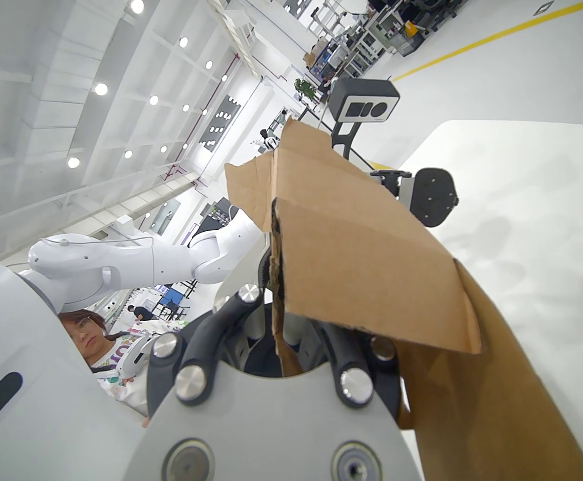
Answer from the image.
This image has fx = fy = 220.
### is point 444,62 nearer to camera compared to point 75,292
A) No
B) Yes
A

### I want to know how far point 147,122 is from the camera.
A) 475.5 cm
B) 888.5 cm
A

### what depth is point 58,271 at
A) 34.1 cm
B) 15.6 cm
A

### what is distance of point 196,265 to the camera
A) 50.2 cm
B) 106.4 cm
A

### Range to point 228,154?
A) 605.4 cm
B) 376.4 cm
A

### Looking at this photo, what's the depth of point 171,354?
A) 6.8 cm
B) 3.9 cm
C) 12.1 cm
A

